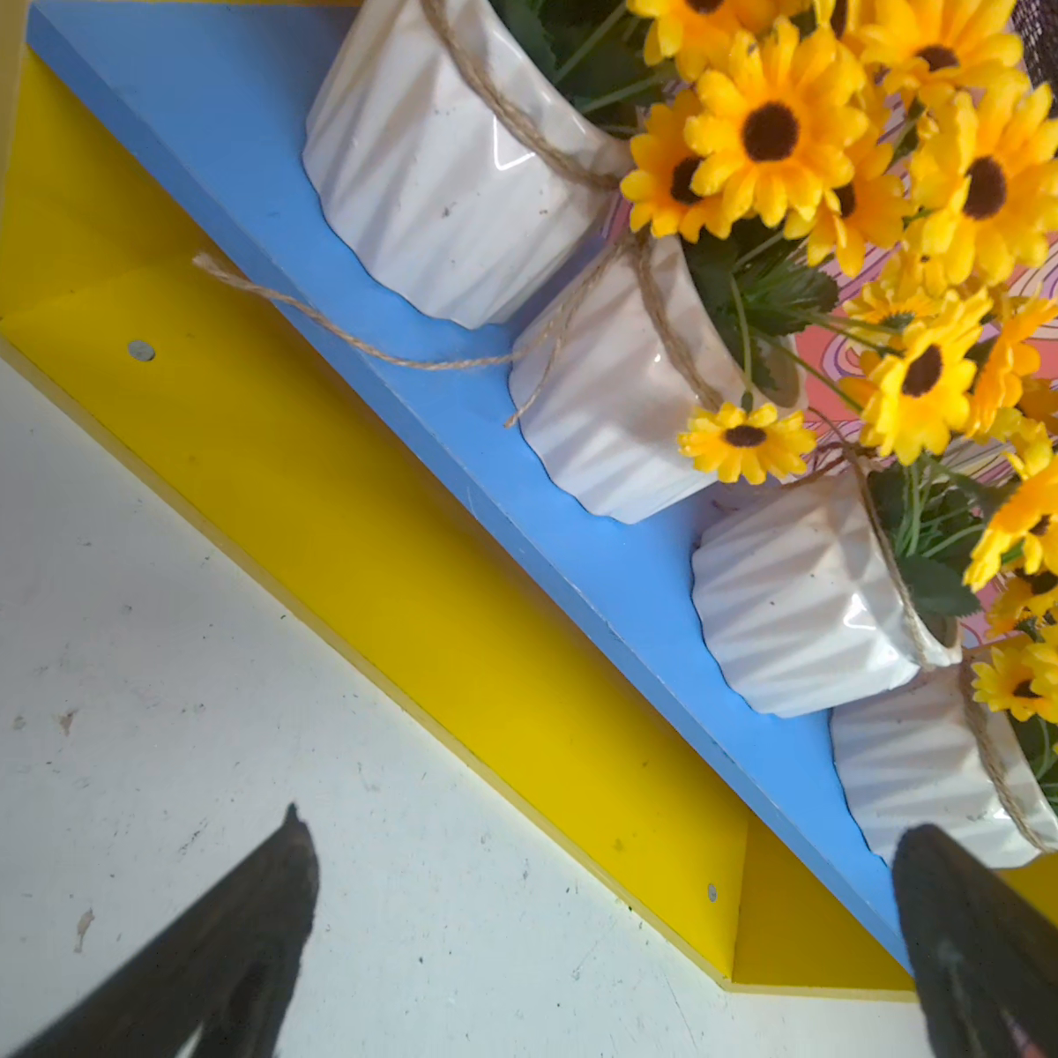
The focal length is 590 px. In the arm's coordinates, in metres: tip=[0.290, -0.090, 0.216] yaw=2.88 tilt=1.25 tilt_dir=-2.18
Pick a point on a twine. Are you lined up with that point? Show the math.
Twine: at (352, 339)
Going straight down, the gripper lands at: (187, 928)
Offset right in the picture ≈ -0.049 m (as if seen from straight overhead; perspective puts the point's pixel right of the landing spot)
Offset up in the picture ≈ 0.127 m
Picture right, in the arm's axes = (cos(yaw), sin(yaw)) = (cos(2.88), sin(2.88)) = (-0.966, 0.259)
Picture up, in the arm's axes = (-sin(yaw), cos(yaw)) = (-0.259, -0.966)
Move = offset right · picture right + offset up · picture up = -0.049 · (-0.966, 0.259) + 0.127 · (-0.259, -0.966) = (0.014, -0.135) m
New position = tip + move = (0.290, -0.090) + (0.014, -0.135) = (0.304, -0.225) m
Length of the move = √(0.014² + (-0.135)²) = 0.136 m
Lined up (within 0.02 m)? 0.136 ≥ 0.02, so no
